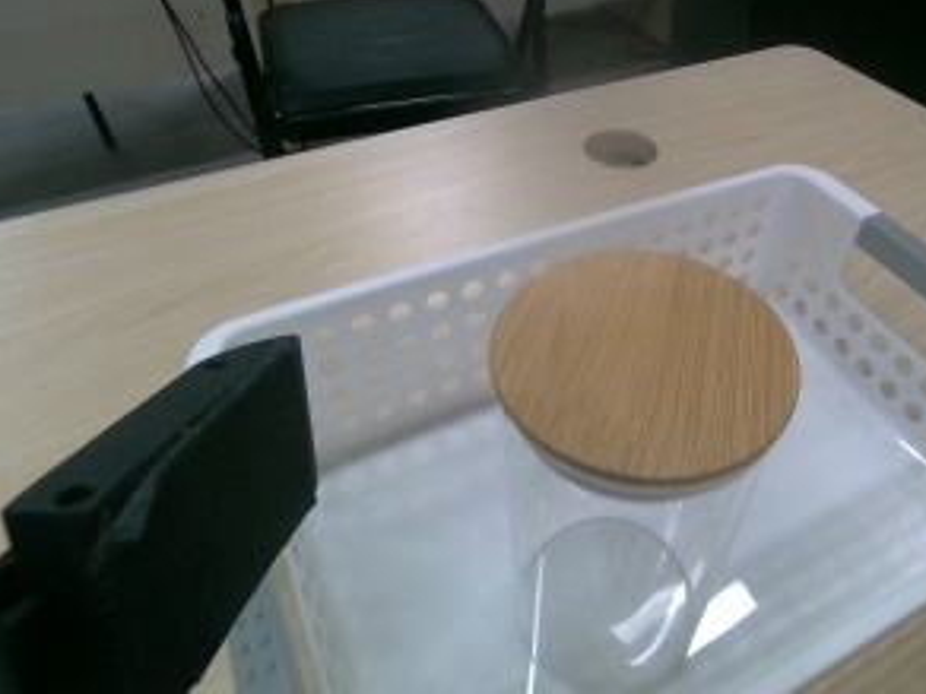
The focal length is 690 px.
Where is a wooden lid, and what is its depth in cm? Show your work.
Pixel: (645, 369)
Endpoints: (493, 367), (797, 367)
Size in the image = 797 - 493 = 304 px
Actual size ~ 6.6 cm
Distance from the camera = focal length * actual size / size in the image = 690 * 6.6 / 304 = 15.0 cm
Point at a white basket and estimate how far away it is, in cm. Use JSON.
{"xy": [864, 537], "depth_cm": 26.0}
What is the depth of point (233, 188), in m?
0.408
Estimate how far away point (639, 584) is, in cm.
16.1
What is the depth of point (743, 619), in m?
0.236
